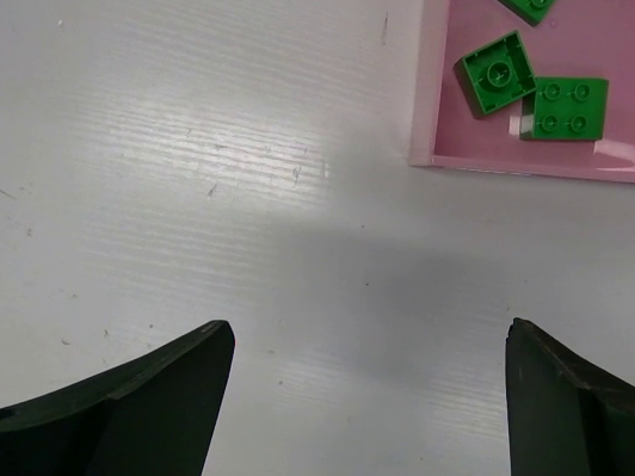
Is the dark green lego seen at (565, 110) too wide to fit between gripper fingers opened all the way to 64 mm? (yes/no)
No
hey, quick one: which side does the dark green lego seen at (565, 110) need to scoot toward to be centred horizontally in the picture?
Left
